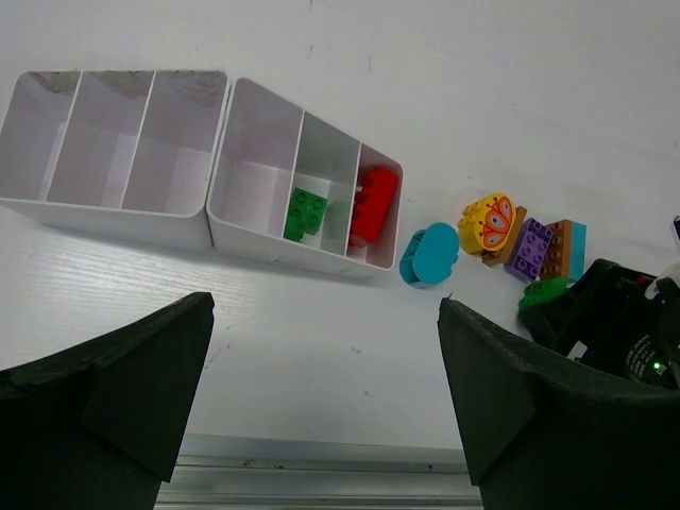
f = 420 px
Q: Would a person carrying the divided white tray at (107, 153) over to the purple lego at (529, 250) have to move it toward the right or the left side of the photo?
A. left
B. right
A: B. right
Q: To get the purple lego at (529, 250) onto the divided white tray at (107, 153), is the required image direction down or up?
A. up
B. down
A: A. up
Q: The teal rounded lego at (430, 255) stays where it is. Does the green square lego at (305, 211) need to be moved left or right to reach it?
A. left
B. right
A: B. right
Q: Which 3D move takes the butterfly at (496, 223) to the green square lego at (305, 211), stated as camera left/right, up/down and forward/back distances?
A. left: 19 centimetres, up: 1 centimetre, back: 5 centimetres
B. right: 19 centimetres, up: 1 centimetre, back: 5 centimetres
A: A. left: 19 centimetres, up: 1 centimetre, back: 5 centimetres
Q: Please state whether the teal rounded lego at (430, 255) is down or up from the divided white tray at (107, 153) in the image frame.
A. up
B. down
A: B. down
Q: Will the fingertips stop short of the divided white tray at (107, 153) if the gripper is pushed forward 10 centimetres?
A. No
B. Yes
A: B. Yes
